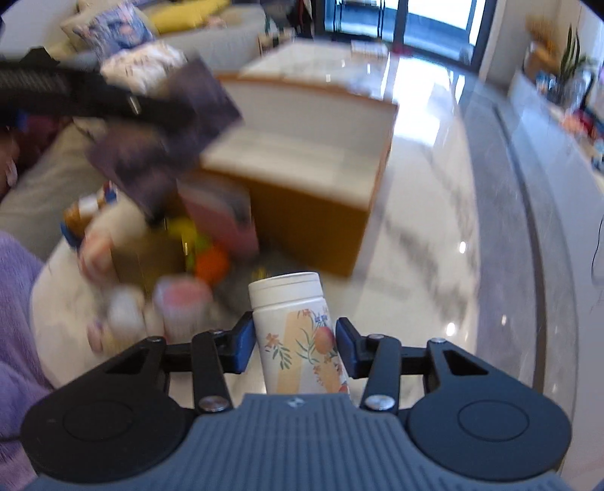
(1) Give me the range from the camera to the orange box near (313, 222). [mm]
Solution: roughly 244 mm
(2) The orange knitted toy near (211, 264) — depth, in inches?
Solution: roughly 10.8 in
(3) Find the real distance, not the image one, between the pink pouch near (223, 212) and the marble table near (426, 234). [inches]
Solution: roughly 10.0 in
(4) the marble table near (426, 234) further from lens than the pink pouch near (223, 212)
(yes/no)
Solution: yes
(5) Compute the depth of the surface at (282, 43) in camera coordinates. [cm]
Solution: roughly 128.9 cm
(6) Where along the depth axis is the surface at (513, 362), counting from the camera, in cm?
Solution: roughly 61.4 cm
